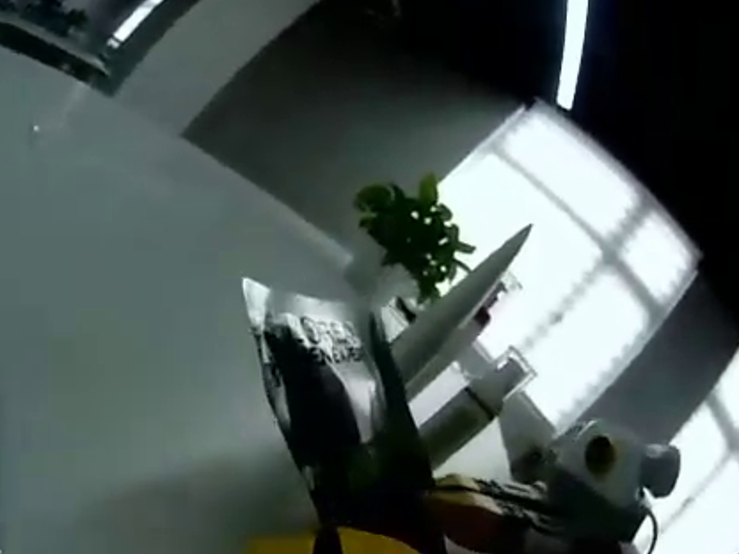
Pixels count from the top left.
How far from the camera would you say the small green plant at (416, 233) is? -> 0.992 m
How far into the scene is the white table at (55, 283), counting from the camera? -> 0.126 m
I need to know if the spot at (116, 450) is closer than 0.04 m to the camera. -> No
